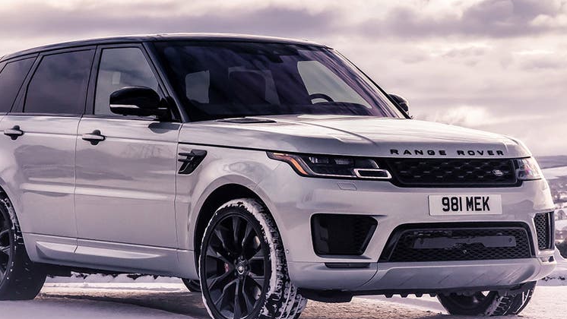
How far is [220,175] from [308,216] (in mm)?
752

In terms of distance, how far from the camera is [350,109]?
9.38 metres

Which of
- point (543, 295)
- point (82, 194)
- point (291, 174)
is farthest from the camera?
point (543, 295)

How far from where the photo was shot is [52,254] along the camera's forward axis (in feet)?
31.9

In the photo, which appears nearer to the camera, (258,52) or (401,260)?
(401,260)

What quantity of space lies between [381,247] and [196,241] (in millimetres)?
1350

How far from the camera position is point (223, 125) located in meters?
8.34

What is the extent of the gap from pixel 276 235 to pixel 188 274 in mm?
947

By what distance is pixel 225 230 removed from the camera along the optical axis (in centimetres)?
817

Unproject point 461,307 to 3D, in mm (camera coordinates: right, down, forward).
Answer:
(1350, 1126, 9529)

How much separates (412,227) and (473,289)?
2.37ft

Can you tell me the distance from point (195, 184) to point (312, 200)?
103 cm

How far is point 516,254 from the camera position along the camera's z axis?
8354 millimetres

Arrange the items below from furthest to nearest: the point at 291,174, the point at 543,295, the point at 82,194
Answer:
the point at 543,295 > the point at 82,194 > the point at 291,174

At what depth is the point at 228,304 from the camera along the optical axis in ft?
27.0

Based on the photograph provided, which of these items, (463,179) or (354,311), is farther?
(354,311)

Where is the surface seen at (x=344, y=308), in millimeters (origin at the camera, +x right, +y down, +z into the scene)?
(492, 1202, 10086)

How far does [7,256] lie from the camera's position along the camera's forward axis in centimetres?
1032

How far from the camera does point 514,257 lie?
328 inches

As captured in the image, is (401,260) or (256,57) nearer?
(401,260)

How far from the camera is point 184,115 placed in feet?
28.5

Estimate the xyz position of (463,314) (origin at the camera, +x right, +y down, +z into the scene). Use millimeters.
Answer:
(1365, 1175, 9553)

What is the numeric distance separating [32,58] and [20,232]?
60.8 inches
